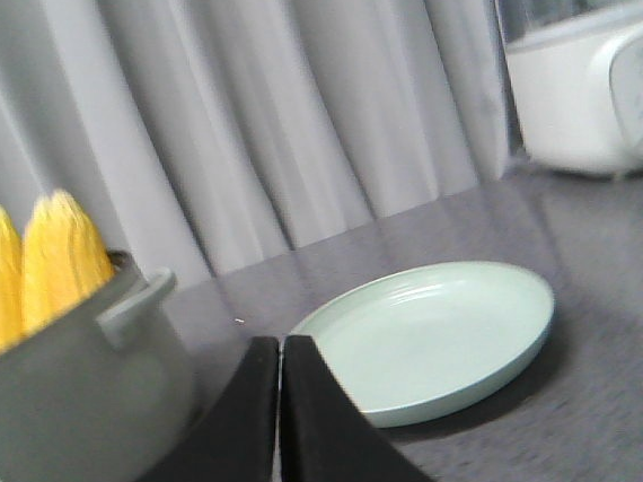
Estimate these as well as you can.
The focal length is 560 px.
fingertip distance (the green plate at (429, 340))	31.2 cm
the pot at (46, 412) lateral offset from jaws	left: 13.4 cm
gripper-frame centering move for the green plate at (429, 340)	right: 11.2 cm, down: 14.6 cm
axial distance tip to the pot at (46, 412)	16.9 cm
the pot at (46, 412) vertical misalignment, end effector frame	down: 14.1 cm
